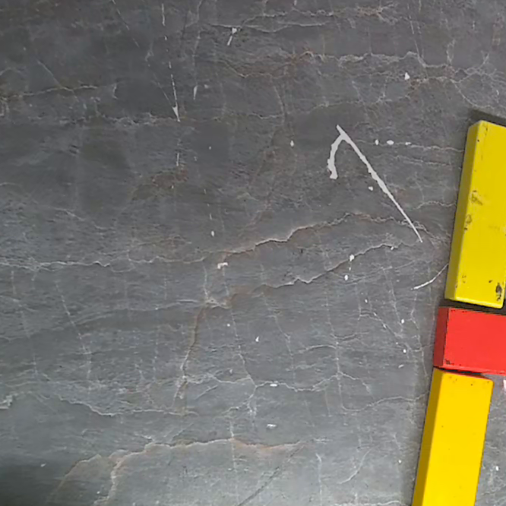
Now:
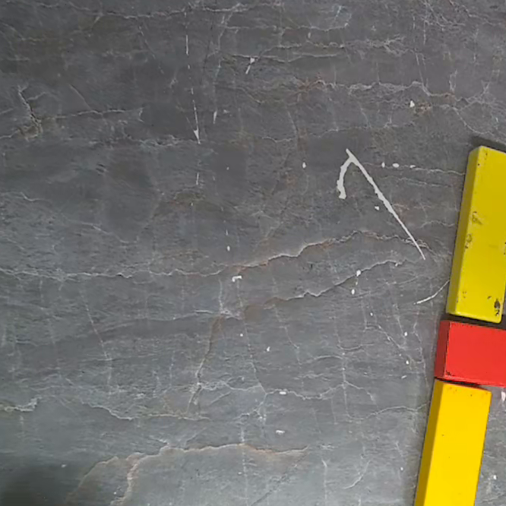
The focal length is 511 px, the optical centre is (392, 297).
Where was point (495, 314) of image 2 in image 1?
[497, 298]
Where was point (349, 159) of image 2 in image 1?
[341, 136]
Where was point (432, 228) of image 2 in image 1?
[429, 209]
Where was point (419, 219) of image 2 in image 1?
[415, 199]
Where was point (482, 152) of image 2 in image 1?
[481, 127]
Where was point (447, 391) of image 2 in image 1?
[447, 380]
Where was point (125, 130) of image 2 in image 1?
[99, 107]
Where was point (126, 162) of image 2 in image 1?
[100, 143]
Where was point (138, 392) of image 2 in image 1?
[120, 387]
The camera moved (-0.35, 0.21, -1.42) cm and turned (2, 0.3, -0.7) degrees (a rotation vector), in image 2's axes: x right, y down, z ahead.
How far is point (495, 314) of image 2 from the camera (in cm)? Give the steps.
In image 1: (497, 298)
Lens distortion: small
With the camera's turn undone = (497, 298) rotated by (-2, -0.3, 0.7) degrees = (494, 317)
Disparity in y = 317 - 314 = 3 px, too small to triangulate
Estimated depth ≈ 28.1 cm
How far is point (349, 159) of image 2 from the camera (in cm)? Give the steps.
In image 1: (341, 136)
Lens distortion: small, but non-square pixels can throw off triangulation
Estimated depth ≈ 27.3 cm
